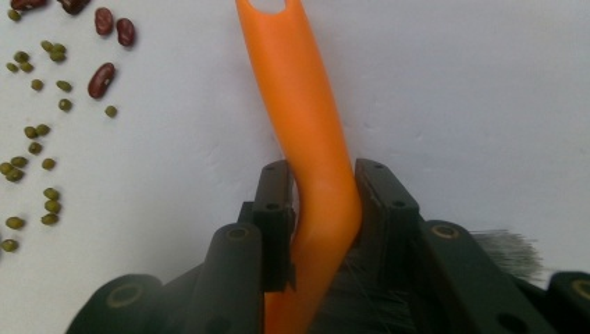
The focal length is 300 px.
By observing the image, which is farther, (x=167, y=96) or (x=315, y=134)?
(x=167, y=96)

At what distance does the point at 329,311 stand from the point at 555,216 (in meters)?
0.093

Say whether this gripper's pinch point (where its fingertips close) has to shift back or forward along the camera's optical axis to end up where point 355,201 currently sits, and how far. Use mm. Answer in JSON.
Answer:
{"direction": "back", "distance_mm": 27}

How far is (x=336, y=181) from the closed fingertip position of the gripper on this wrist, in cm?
2.8

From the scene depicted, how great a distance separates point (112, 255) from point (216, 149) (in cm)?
5.7

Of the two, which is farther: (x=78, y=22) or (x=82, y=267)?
(x=78, y=22)

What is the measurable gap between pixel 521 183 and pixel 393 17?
3.48 inches

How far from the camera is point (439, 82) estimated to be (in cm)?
12.8

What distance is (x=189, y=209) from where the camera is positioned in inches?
4.68

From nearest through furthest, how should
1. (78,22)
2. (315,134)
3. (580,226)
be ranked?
(315,134) < (580,226) < (78,22)

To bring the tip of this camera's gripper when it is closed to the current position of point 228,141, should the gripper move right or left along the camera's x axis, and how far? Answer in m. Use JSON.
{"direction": "left", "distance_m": 0.036}

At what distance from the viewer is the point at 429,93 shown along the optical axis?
126 mm

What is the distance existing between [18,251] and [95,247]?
0.031 metres

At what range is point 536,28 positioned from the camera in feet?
0.431

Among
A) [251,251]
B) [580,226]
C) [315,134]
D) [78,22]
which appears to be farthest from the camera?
[78,22]

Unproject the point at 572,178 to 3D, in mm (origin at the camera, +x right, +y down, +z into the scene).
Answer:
(105, 5, 113)

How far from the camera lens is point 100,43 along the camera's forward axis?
144 millimetres

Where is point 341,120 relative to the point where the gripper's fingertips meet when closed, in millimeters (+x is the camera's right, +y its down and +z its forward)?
(11, -26, 13)

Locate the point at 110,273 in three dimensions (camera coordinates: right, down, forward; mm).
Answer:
(-70, 41, 114)

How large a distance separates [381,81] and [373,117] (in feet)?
0.057

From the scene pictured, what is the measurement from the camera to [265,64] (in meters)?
0.089

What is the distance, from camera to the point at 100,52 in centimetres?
14.3

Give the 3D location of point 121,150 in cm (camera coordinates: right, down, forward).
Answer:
(-7.3, -0.7, 12.8)

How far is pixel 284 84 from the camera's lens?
0.086 metres

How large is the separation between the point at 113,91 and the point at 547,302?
0.535 feet

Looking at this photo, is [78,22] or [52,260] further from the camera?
[78,22]

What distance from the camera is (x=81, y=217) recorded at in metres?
0.121
